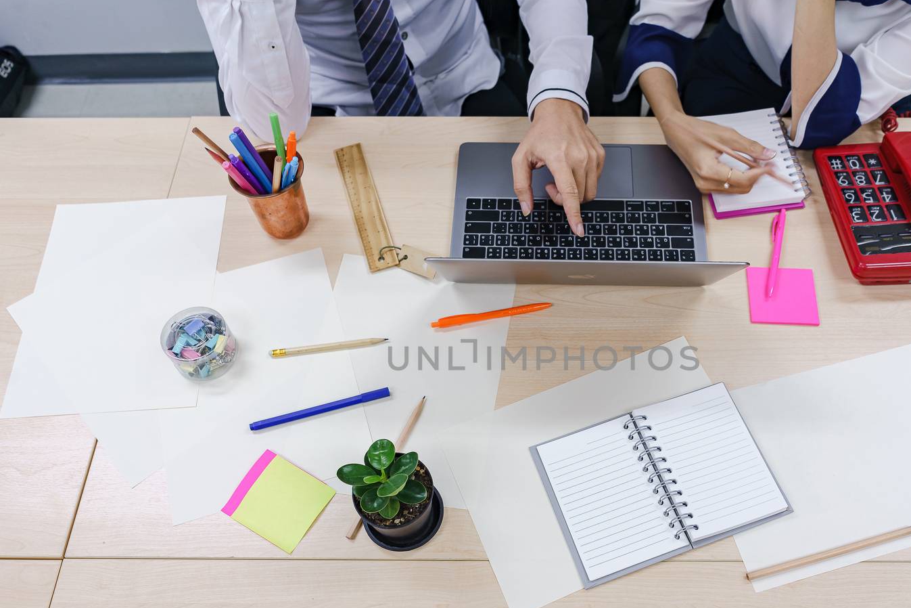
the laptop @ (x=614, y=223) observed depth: 91.1 cm
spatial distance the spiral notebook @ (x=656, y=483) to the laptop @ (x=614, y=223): 30.8 cm
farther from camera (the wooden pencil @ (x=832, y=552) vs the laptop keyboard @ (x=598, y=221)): the laptop keyboard
